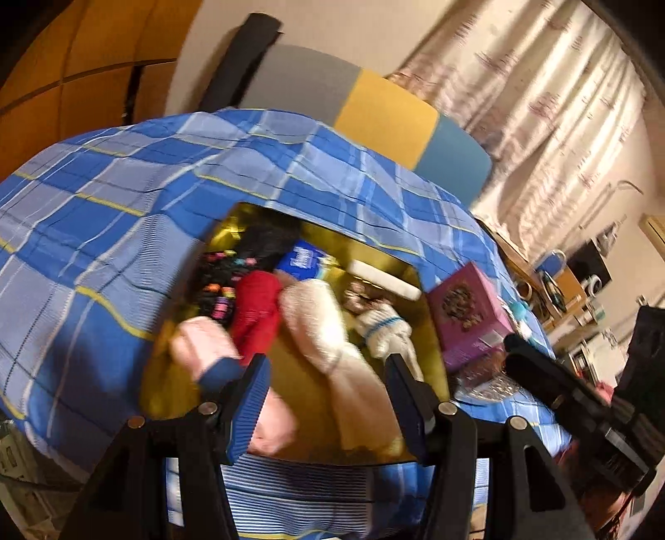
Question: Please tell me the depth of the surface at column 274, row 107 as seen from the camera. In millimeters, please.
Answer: 780 millimeters.

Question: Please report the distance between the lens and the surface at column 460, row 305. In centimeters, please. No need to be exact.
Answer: 28 centimeters.

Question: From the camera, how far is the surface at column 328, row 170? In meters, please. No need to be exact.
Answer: 0.59 meters.

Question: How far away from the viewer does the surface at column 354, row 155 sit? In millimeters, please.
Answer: 686 millimeters.

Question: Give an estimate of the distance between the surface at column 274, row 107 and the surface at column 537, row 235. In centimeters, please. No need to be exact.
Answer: 173 centimeters.

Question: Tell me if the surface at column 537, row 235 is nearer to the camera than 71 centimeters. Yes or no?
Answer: No.

